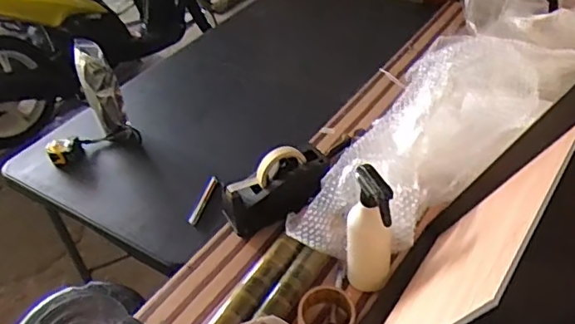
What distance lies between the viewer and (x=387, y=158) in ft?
3.002

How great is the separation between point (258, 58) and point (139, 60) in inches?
55.15

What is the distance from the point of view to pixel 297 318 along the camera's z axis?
82.7cm

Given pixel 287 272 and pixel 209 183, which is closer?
pixel 287 272

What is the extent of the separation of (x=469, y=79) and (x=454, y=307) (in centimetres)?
54.4

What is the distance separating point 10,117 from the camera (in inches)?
95.72

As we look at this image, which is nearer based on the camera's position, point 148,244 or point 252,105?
point 148,244

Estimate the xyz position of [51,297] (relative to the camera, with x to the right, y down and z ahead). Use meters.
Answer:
(-0.495, 0.284, 1.152)

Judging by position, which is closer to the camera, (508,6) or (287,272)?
(287,272)

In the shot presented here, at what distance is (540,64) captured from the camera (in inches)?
44.14

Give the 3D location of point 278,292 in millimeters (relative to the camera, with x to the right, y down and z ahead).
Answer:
(-14, 204, 862)

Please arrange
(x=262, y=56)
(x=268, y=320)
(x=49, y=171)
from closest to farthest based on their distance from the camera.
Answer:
1. (x=268, y=320)
2. (x=49, y=171)
3. (x=262, y=56)

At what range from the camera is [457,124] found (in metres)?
1.002

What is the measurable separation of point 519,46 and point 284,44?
722 millimetres

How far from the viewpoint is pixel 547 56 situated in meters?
1.130

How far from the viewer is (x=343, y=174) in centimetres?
86.6

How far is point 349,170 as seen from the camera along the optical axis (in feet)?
2.835

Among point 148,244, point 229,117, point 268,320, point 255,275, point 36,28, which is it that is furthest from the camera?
point 36,28

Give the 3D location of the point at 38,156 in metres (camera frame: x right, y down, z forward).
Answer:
(-0.578, -0.013, 1.277)

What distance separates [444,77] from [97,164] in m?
0.801

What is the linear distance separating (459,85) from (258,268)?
1.754ft

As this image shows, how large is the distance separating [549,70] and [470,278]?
0.623 meters

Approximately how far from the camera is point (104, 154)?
129.9cm
